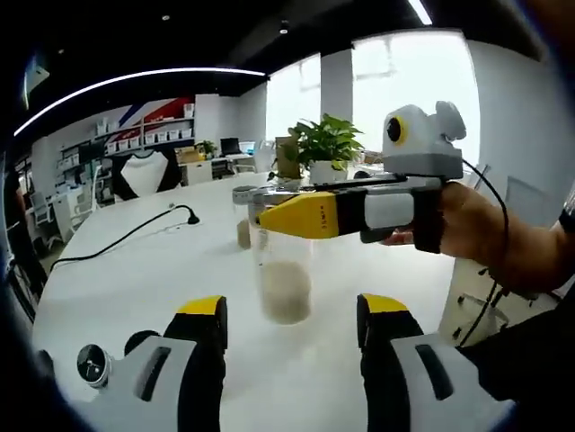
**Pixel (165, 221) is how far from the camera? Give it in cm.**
49.9 cm

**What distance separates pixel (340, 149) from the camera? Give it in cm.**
84.8 cm

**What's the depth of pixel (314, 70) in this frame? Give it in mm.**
2614 mm

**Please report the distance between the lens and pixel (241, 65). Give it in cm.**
309.4 cm

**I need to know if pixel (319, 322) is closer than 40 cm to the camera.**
yes

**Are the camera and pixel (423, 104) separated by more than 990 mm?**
yes

